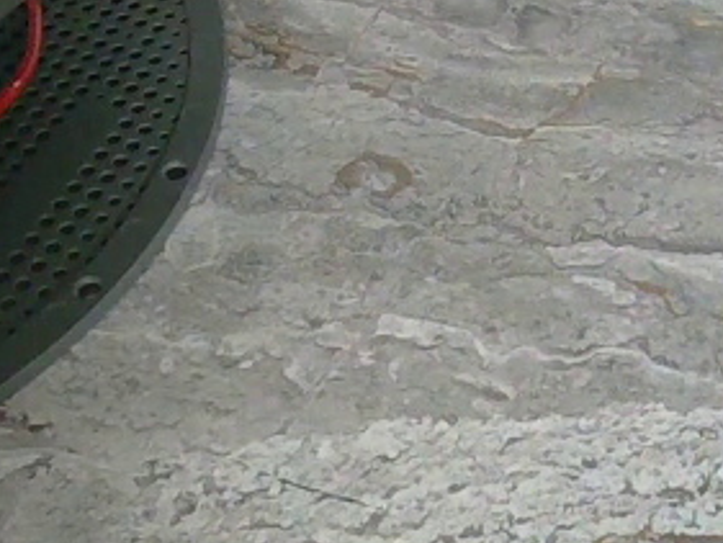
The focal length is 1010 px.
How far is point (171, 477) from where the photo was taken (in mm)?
161

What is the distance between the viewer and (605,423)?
164 mm

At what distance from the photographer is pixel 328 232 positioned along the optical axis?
0.622 feet

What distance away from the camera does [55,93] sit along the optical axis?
0.683 feet

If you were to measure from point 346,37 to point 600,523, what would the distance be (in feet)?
0.40

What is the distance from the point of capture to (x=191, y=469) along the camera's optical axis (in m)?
0.16

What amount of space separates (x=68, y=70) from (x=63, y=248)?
0.156ft

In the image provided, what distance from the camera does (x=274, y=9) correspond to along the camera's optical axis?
0.23 m

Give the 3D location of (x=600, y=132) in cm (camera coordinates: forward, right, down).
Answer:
(20.3, 4.9, -2.8)

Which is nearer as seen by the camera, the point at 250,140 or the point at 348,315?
the point at 348,315

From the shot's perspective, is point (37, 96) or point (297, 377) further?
point (37, 96)

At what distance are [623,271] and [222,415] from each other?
7.6cm

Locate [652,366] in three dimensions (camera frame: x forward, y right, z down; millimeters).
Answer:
(170, 50, 16)

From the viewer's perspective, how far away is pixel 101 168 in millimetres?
196

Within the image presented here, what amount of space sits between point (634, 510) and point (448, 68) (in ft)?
0.34

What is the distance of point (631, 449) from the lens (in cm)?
16.1

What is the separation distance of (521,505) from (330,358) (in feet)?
0.13

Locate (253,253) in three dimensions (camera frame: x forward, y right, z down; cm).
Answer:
(18.7, -2.0, -0.3)

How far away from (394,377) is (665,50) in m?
0.10

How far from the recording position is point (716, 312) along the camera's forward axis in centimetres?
17.6

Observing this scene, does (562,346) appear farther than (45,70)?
No
